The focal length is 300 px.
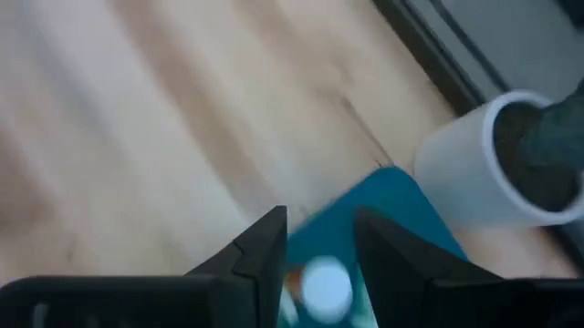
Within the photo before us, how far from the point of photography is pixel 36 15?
0.214 metres

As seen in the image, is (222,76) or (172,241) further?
(222,76)

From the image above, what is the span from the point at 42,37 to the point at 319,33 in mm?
217

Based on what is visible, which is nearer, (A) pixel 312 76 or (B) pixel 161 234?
(B) pixel 161 234

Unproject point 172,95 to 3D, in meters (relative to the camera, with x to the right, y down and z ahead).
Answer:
(-0.092, -0.053, 0.224)

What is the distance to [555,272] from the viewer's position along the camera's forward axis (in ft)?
0.869

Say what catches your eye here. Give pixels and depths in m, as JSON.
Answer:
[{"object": "basket", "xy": [326, 287], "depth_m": 0.149}]

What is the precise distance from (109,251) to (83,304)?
0.178 metres

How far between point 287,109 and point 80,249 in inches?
6.78

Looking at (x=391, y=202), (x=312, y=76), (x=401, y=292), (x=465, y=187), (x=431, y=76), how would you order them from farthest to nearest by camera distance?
(x=431, y=76) > (x=312, y=76) > (x=465, y=187) > (x=391, y=202) > (x=401, y=292)

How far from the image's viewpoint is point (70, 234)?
0.597ft

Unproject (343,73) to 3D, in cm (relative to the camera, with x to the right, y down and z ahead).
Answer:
(4.5, -8.4, 27.0)

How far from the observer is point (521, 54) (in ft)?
1.141

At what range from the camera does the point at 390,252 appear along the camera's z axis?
0.075m

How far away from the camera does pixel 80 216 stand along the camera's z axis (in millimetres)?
186

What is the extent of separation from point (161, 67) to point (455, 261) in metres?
0.234

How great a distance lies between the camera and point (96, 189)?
19.3 centimetres

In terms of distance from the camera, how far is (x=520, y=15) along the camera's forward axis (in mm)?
372
